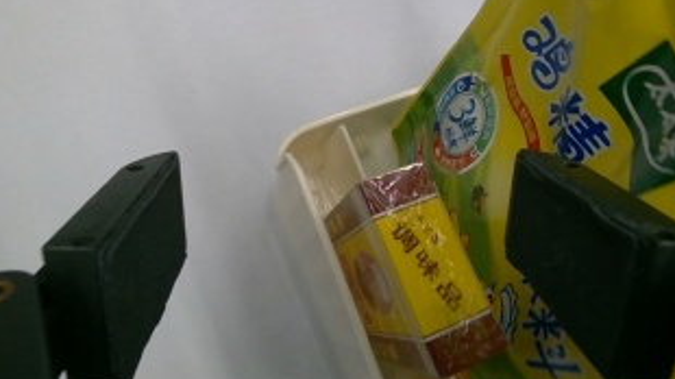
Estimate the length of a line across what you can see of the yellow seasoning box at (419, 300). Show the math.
True size: about 5.8 cm
Opposite edges: (367, 181), (452, 373)
Apparent size = sqrt((452 - 367)^2 + (373 - 181)^2) = 210 px
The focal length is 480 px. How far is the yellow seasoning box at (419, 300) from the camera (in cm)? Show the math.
Distance = focal length * true size / apparent size = 480 * 5.8 / 210 = 13.3 cm
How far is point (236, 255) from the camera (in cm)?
25.0
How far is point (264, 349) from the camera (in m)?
0.237
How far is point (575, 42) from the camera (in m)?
0.131
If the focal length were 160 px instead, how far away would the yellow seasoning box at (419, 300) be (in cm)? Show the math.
Distance = focal length * true size / apparent size = 160 * 5.8 / 210 = 4.4 cm
